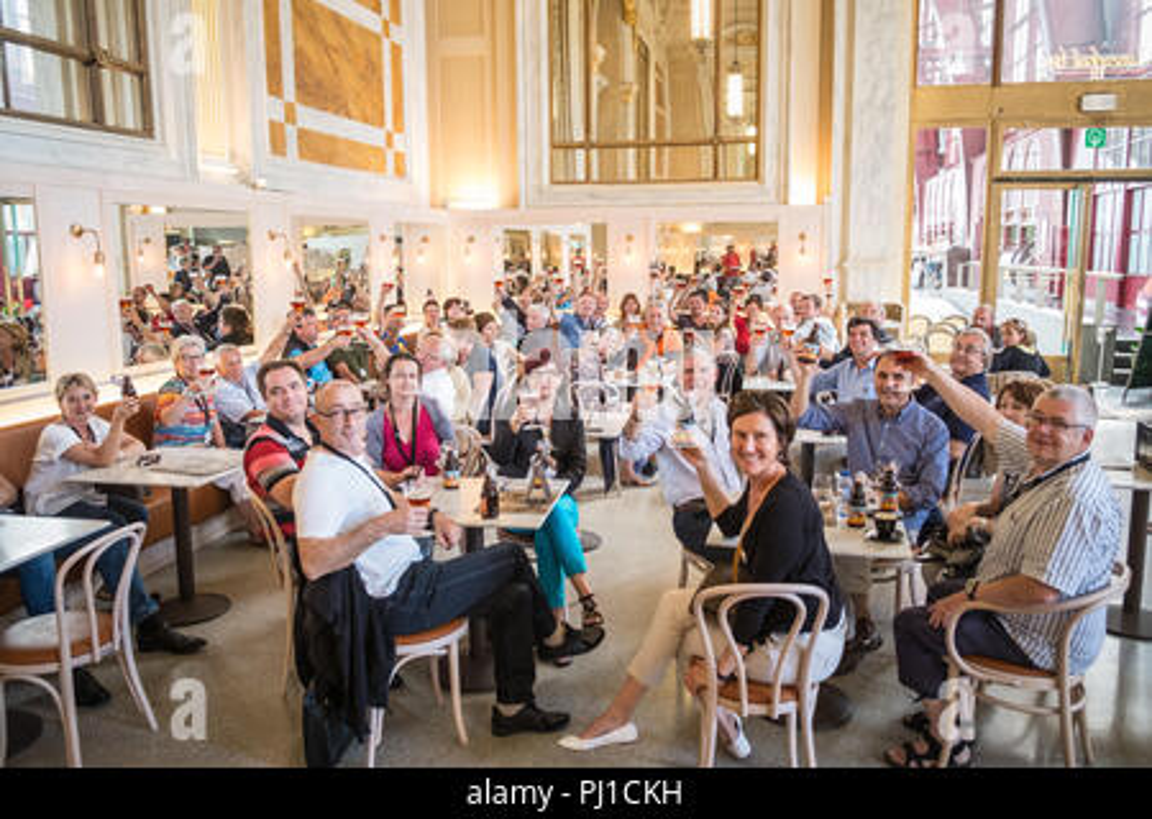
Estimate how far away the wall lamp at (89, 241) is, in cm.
650.8
